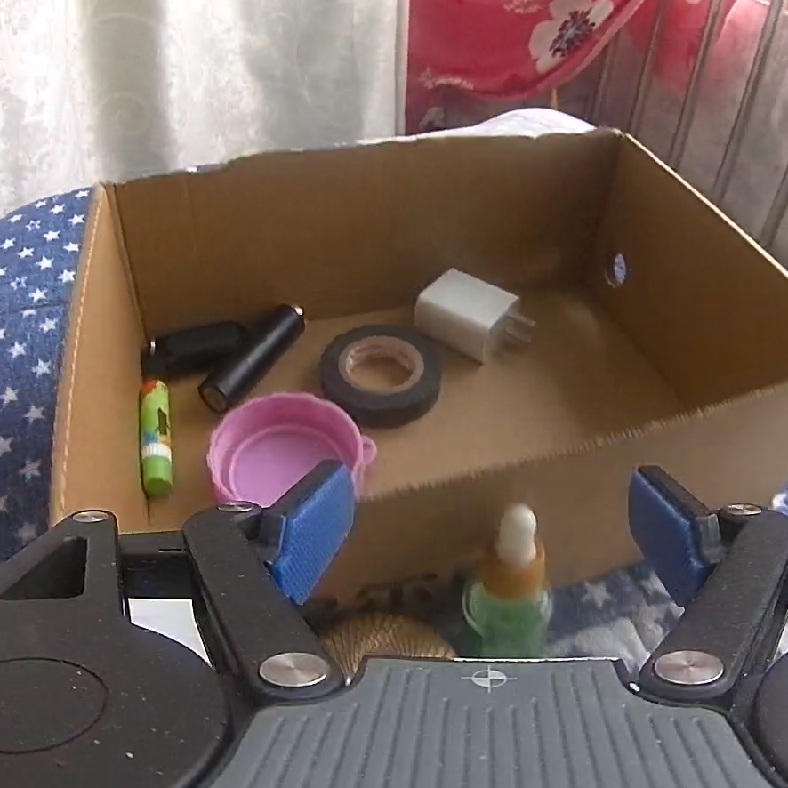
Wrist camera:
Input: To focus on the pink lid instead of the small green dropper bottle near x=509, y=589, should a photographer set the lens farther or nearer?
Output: farther
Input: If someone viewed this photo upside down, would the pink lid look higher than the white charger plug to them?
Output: yes
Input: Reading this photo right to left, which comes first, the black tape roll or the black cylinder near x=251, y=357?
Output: the black tape roll
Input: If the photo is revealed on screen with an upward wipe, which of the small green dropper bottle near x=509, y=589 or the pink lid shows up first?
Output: the small green dropper bottle
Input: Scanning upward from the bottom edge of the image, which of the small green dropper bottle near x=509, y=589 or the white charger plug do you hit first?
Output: the small green dropper bottle
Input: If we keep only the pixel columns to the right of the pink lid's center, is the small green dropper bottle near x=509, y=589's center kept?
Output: yes
